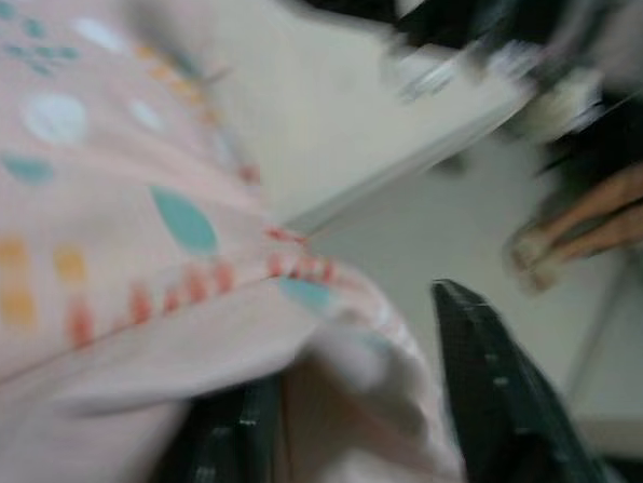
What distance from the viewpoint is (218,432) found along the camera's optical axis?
6.5 centimetres

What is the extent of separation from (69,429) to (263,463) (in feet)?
0.095

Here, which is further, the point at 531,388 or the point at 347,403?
the point at 347,403

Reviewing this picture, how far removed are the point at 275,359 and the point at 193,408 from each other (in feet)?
0.050

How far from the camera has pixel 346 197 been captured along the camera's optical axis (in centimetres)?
55.9

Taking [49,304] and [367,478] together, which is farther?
[367,478]

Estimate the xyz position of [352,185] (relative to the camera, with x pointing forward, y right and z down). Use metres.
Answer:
(0.568, 0.040, -0.073)

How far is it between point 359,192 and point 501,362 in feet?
1.680

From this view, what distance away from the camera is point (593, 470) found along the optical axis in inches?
2.51

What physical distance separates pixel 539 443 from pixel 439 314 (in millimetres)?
37

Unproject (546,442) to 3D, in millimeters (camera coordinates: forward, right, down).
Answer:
(64, 34, 30)

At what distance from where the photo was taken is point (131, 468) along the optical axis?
6.4 centimetres

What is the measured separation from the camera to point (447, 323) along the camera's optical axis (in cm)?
9.6

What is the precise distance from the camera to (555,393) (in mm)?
76

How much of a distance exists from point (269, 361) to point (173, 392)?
16 mm

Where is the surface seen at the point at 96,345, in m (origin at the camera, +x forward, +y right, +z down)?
(0.070, -0.036, 0.016)

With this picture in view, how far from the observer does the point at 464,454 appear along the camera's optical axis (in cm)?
8.2

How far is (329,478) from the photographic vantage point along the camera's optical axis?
0.104m

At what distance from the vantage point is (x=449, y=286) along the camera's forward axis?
0.100 m

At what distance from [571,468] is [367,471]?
2.13 inches
